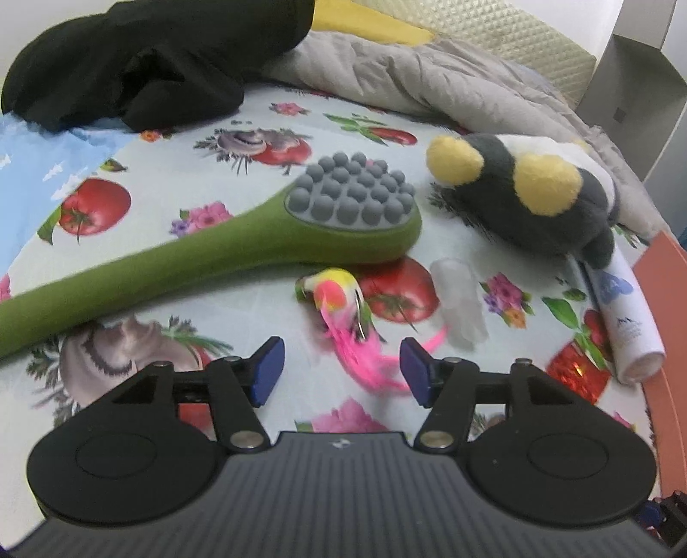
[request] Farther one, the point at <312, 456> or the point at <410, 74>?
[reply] That would be the point at <410, 74>.
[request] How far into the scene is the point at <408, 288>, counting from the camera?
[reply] About 23.1 centimeters from the camera.
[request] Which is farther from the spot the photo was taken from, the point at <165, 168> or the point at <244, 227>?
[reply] It would be the point at <165, 168>.
